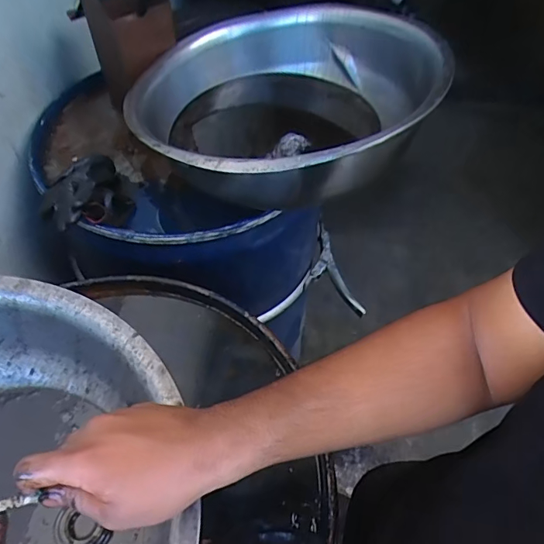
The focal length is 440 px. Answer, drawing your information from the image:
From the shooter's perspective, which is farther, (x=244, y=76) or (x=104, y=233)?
(x=244, y=76)

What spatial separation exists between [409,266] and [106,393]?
1378mm

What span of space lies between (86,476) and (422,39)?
785 millimetres

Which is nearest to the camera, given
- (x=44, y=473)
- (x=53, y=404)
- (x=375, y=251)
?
(x=44, y=473)

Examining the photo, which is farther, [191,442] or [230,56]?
[230,56]

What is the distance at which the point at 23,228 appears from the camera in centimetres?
89.1

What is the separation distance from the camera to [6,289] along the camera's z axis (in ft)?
1.644

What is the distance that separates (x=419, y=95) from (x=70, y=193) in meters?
0.665

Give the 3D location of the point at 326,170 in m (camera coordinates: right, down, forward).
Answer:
(0.071, -0.132, 0.571)

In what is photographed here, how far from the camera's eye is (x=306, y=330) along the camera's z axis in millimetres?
1612

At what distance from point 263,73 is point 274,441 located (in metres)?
0.830

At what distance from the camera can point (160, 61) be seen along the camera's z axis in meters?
0.806

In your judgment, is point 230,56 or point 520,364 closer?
point 520,364

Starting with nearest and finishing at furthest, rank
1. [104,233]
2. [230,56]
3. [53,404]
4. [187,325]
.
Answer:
[53,404]
[187,325]
[104,233]
[230,56]

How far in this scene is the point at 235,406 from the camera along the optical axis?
12.91 inches

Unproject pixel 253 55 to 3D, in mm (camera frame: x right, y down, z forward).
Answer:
(-38, -447, 907)

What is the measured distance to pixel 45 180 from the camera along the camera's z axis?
31.83 inches

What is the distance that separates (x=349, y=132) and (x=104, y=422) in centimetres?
81.1

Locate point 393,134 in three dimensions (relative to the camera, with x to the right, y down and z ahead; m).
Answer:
(0.154, -0.174, 0.557)

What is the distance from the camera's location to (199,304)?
0.648 metres

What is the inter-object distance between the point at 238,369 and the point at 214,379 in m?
0.036

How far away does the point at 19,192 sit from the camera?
88.0 centimetres

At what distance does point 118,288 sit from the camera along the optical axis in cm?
66.6
